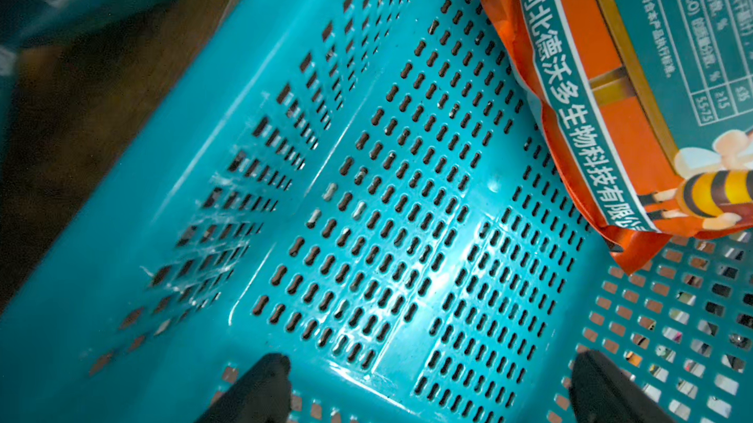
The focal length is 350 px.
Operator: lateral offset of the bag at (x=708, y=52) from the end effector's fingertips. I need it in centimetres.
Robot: 10.5 cm to the right
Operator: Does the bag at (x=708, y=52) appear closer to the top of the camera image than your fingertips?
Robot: yes
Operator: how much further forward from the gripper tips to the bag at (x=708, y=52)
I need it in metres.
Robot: around 0.073 m
